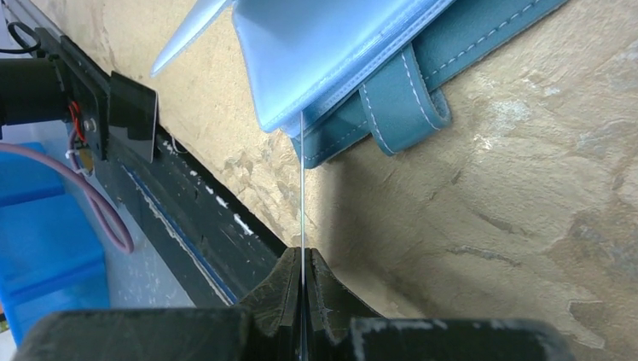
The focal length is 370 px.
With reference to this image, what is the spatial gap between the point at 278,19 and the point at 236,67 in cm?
6.3

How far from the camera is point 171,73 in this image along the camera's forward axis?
237 millimetres

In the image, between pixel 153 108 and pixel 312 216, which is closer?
pixel 312 216

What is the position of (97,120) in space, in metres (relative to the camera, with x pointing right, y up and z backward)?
(-0.203, 0.055, -0.333)

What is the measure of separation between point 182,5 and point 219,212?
12.0 centimetres

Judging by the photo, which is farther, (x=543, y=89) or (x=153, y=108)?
(x=153, y=108)

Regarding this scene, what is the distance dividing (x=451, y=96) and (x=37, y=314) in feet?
1.760

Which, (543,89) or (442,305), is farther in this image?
(442,305)

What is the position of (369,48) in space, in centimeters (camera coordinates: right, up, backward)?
(1.4, 3.7, -10.4)

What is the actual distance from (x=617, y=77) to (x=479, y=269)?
0.064 meters

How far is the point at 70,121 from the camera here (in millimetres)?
388

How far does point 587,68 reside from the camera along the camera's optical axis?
89mm

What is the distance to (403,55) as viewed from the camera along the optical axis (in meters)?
0.103

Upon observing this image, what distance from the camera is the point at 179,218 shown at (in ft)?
0.889

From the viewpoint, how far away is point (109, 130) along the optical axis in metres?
0.330

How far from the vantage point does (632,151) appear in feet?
0.284

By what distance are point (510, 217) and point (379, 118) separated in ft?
0.159

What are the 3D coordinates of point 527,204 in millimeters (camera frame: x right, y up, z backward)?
(59, -7, -105)

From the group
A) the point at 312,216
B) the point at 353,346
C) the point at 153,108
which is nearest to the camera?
the point at 353,346

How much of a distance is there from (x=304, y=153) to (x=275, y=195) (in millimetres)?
49

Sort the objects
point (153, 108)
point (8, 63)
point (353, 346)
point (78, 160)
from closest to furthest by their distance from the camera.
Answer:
1. point (353, 346)
2. point (153, 108)
3. point (8, 63)
4. point (78, 160)

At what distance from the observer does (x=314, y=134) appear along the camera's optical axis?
14.2 cm

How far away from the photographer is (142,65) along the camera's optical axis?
0.266 metres
